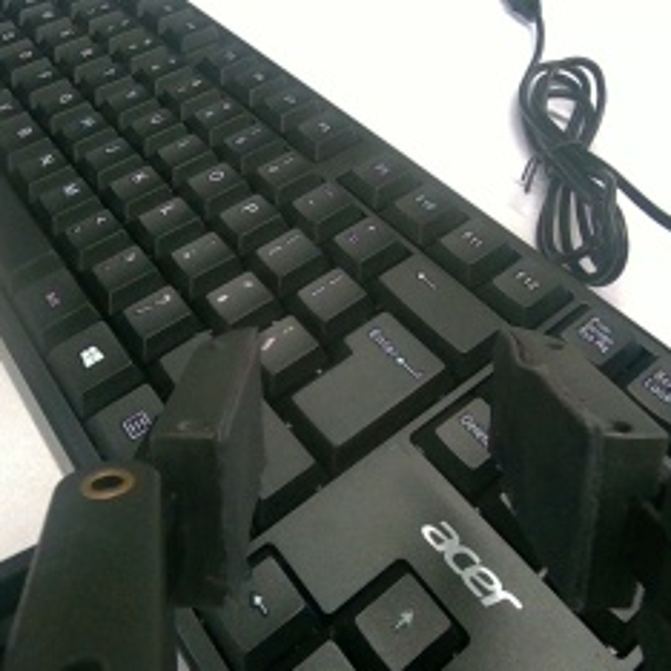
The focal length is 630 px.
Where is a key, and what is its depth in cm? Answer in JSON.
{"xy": [385, 379], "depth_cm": 14.4}
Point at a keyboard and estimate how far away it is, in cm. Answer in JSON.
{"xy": [170, 205], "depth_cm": 18.1}
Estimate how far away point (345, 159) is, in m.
0.196
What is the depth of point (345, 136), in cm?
19.9
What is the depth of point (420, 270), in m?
0.162
